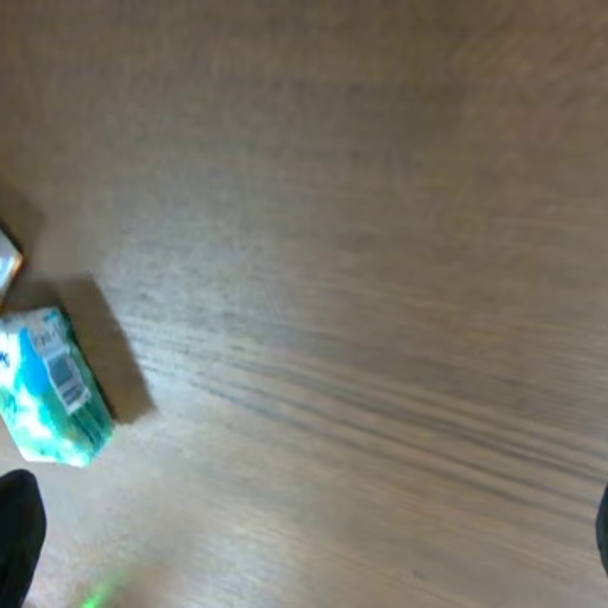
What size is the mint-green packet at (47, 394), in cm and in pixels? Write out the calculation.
Real size ≈ 7.9 cm
Opposite edges: (5, 316), (85, 463)
Size in the image = sqrt((85 - 5)^2 + (463 - 316)^2) = 167 px
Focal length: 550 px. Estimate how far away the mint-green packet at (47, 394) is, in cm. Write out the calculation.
Distance = focal length * real size / size in the image = 550 * 7.9 / 167 = 26.0 cm
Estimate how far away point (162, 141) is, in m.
0.20
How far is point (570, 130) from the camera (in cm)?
14.1
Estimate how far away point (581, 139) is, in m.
0.14
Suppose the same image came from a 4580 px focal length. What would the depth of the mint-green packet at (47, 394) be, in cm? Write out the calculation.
Distance = focal length * real size / size in the image = 4580 * 7.9 / 167 = 216.7 cm
